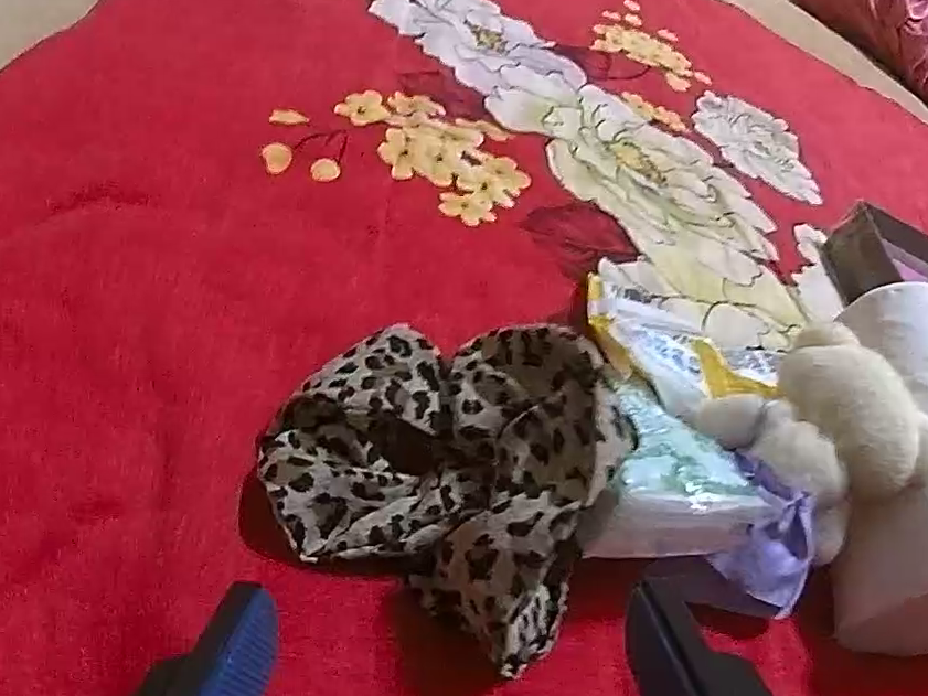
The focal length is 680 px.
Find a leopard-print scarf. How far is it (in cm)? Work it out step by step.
Position in the image: (443, 474)
Edge pixels: (392, 567), (529, 326)
Size in the image = sqrt((529 - 392)^2 + (567 - 326)^2) = 277 px
True size ≈ 7.0 cm
Depth = focal length * true size / size in the image = 680 * 7.0 / 277 = 17.2 cm
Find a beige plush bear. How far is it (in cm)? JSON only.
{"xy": [849, 418], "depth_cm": 18.4}
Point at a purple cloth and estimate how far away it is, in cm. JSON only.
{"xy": [777, 555], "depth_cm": 18.3}
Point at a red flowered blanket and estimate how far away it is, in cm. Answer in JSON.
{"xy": [21, 364], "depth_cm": 16.9}
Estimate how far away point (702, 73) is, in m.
0.47
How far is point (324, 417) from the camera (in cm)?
17.2
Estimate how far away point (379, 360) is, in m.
0.18
